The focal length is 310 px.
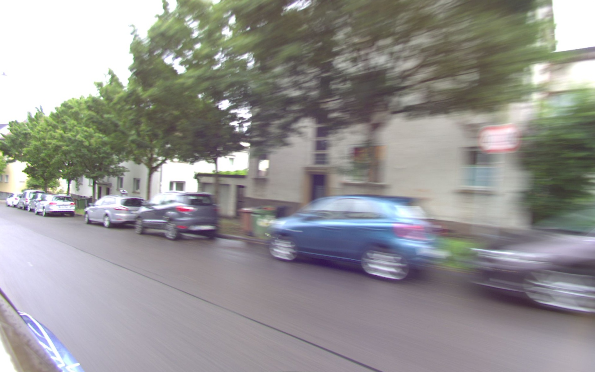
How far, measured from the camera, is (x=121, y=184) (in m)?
30.7

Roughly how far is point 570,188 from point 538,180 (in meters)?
0.81

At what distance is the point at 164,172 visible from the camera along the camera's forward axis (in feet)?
81.9

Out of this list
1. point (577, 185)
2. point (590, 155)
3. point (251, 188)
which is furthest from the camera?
point (251, 188)

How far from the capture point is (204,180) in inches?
798

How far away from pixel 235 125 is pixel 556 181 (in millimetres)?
11422

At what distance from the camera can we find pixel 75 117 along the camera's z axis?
75.0ft

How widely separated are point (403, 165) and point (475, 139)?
2.48 metres

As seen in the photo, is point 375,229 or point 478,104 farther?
point 478,104

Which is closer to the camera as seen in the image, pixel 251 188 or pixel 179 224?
pixel 179 224

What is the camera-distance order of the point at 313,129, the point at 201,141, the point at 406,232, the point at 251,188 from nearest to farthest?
the point at 406,232 → the point at 201,141 → the point at 313,129 → the point at 251,188

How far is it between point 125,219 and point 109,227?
1009mm

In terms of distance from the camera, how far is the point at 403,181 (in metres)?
11.6

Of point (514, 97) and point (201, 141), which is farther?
point (201, 141)

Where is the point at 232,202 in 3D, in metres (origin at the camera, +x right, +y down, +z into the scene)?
(-3.55, 1.02, 18.29)

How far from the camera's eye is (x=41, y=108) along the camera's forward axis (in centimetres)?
3512

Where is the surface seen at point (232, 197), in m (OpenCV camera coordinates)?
(-3.56, 0.70, 18.31)

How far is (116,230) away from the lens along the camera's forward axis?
1382cm

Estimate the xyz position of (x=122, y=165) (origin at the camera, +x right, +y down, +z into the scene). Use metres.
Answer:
(-16.07, -1.76, 29.23)

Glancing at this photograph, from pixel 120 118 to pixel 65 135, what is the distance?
10716 mm

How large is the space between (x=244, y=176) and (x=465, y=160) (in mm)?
14064

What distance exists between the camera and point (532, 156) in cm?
915

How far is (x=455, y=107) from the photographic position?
7380 millimetres
